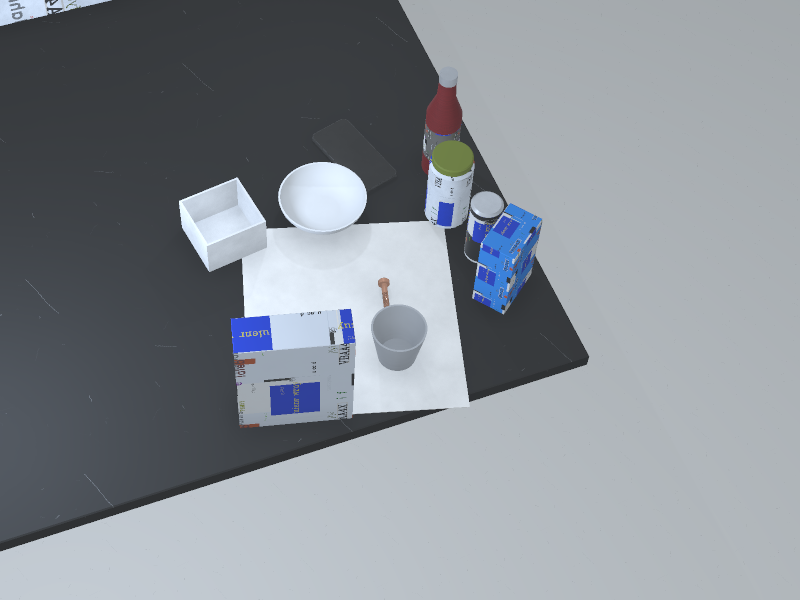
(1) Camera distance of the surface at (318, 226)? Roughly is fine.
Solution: 2.4 m, roughly.
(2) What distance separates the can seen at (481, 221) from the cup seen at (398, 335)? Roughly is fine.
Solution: It comes to 0.2 m.
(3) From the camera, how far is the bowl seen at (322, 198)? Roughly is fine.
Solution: The bowl seen at (322, 198) sits about 2.5 m away.
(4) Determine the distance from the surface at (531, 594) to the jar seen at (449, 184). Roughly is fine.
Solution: Around 1.0 m, point to point.
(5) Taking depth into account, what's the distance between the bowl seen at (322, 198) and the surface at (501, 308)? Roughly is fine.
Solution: About 0.4 m, straight-line.
